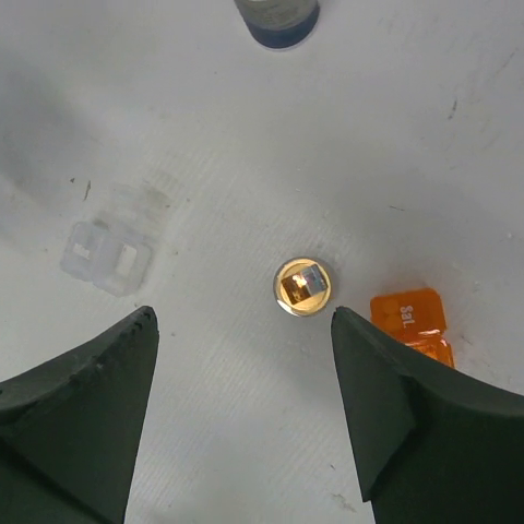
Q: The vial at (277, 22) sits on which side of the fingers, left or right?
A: Right!
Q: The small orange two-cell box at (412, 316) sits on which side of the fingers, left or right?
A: Right!
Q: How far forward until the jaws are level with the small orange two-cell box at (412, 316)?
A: Roughly 0.05 meters.
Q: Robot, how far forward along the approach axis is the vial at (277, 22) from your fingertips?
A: Something like 0.19 meters.
